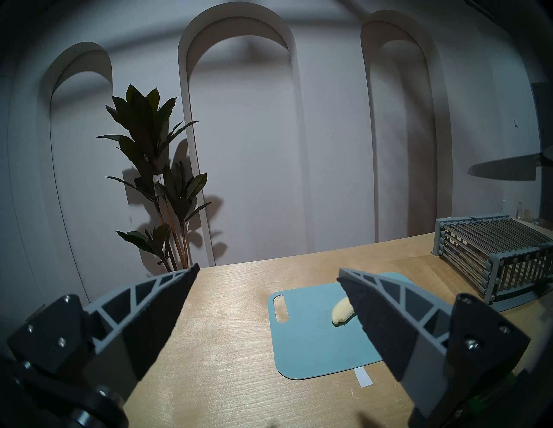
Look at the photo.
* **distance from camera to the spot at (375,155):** 1.7 meters
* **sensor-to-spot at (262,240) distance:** 1.8 meters
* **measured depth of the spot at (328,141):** 1.4 meters
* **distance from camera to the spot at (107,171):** 1.5 meters
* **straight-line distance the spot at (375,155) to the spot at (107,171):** 2.2 meters
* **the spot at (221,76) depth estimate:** 1.5 meters
